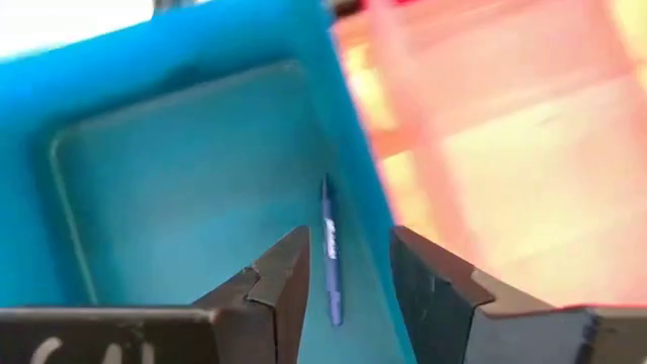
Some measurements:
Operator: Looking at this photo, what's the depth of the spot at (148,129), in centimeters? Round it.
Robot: It's about 20 centimeters away.
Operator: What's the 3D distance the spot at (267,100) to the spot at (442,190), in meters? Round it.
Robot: About 0.12 meters.
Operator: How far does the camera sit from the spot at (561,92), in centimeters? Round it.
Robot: 21 centimeters, roughly.
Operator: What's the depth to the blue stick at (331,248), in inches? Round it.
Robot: I'd estimate 8 inches.
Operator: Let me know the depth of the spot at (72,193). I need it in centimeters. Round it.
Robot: 20 centimeters from the camera.
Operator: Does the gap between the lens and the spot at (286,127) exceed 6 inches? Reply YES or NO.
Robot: YES
